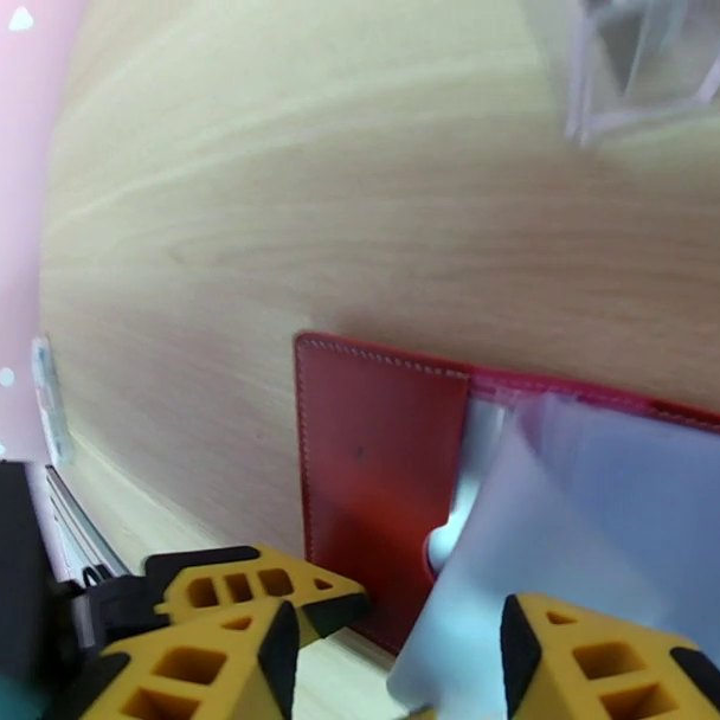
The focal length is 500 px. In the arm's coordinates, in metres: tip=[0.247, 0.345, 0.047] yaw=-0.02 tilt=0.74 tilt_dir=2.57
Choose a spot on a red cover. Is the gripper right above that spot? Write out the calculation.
Red cover: at (377, 473)
Where the gripper would land: (474, 566)
Offset right in the picture ≈ -0.036 m
Offset up in the picture ≈ 0.014 m
Picture right, in the arm's axes = (cos(yaw), sin(yaw)) = (cos(-0.02), sin(-0.02)) = (1.000, -0.020)
Picture up, in the arm's axes = (-sin(yaw), cos(yaw)) = (0.020, 1.000)
Move = offset right * picture right + offset up * picture up = -0.036 * (1.000, -0.020) + 0.014 * (0.020, 1.000) = (-0.036, 0.015) m
New position = tip + move = (0.247, 0.345) + (-0.036, 0.015) = (0.211, 0.360) m
Length of the move = sqrt((-0.036)^2 + 0.015^2) = 0.039 m
Lined up (within 0.02 m)? 0.039 >= 0.02, so no
